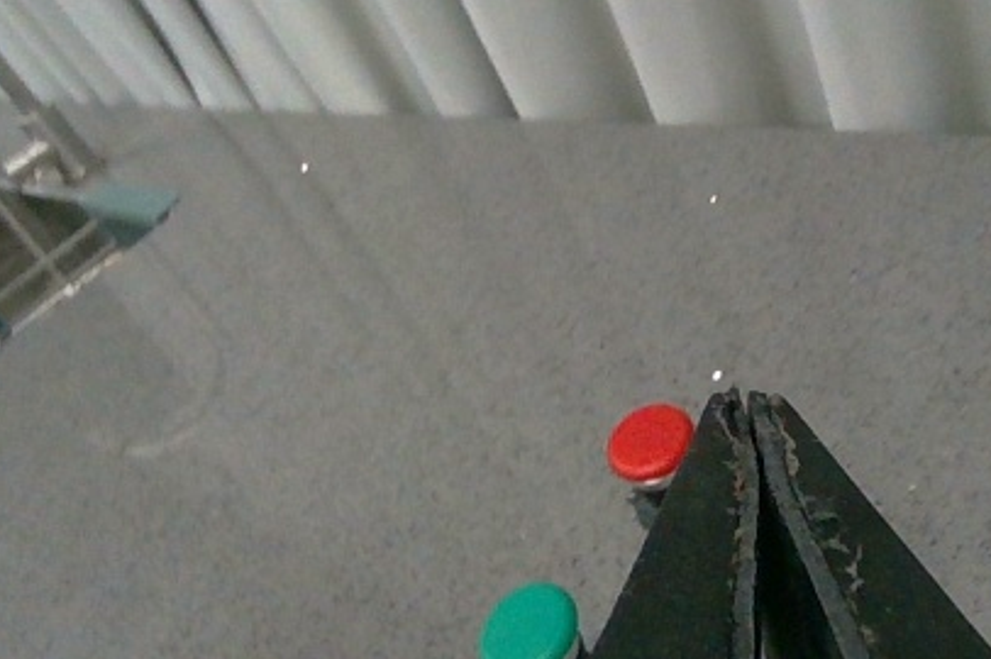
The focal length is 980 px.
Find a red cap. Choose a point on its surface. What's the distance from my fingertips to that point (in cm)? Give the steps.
Where the fingertips would meet: at (709, 422), depth ≈ 10.0 cm
Red cap: at (645, 447), depth ≈ 39.1 cm
Forward = object depth - fingertip depth = 39.1 - 10.0 = 29.1 cm
Right of the fingertips ≈ -0.3 cm
Down from the fingertips ≈ 7.6 cm
Straight-line distance = √(forward² + right² + down²) = √(29.1² + (-0.3)² + 7.6²) = 30.1 cm
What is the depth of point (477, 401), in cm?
57.4
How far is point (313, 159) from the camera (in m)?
0.942
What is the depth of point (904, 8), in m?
0.600
